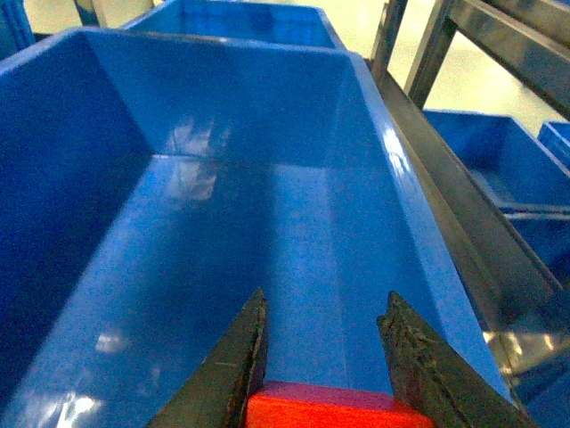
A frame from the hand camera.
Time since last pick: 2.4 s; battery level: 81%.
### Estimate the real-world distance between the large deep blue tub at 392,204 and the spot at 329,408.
Approximately 7 inches

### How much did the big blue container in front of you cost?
I can't tell what the blue container cost from a photo.

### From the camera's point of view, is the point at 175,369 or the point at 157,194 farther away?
The point at 157,194

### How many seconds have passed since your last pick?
It has been 2.4 seconds since my last pick.

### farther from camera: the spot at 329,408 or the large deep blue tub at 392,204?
The large deep blue tub

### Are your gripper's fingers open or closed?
Open, with the fingers apart.

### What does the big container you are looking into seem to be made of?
Plastic.

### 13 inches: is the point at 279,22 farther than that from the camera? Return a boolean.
True

